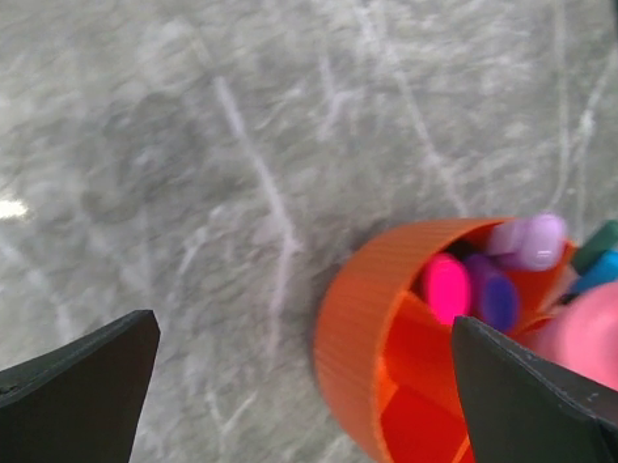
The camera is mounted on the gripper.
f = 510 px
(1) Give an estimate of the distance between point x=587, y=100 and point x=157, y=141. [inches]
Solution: That's roughly 12.8 in.
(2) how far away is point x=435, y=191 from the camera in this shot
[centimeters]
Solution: 33.6 cm or so.
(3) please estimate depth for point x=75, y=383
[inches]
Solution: Roughly 4.0 in.
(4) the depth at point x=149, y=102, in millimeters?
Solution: It's about 258 mm away.
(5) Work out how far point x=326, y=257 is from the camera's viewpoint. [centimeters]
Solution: Close to 30.4 cm.
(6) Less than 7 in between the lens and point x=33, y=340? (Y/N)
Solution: N
